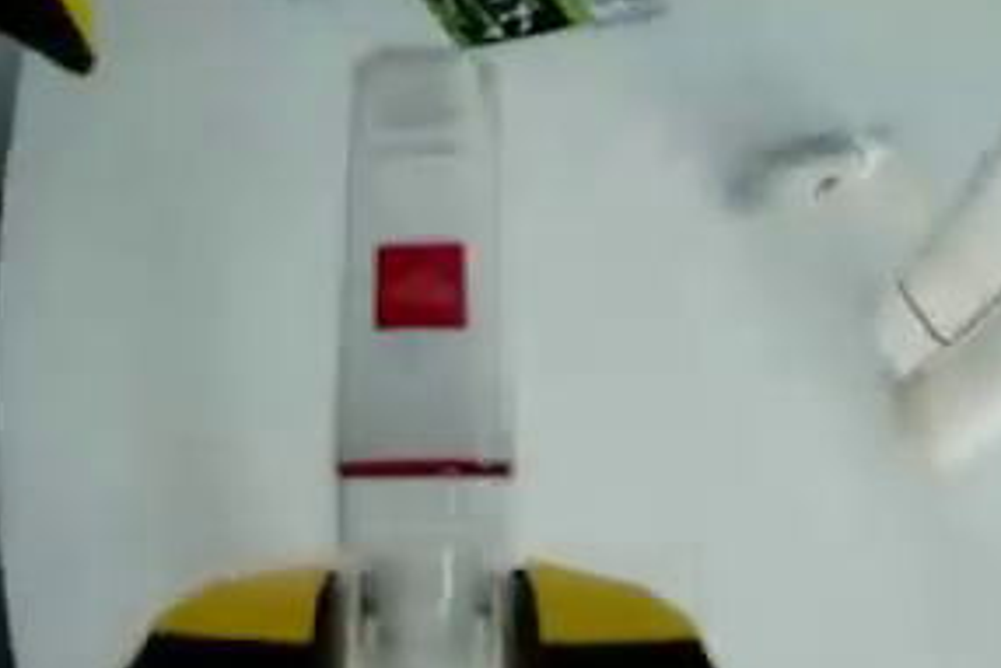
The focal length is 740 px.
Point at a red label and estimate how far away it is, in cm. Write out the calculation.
Pixel: (421, 302)
Endpoints: (376, 286), (463, 286)
Size in pixels = 463 - 376 = 87 px
True size ~ 1.4 cm
Distance = focal length * true size / size in pixels = 740 * 1.4 / 87 = 11.9 cm
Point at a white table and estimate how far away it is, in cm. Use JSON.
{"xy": [652, 473], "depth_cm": 25.5}
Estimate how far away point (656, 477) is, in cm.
25.5
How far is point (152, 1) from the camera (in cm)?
41.0
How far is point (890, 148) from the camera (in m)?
0.40
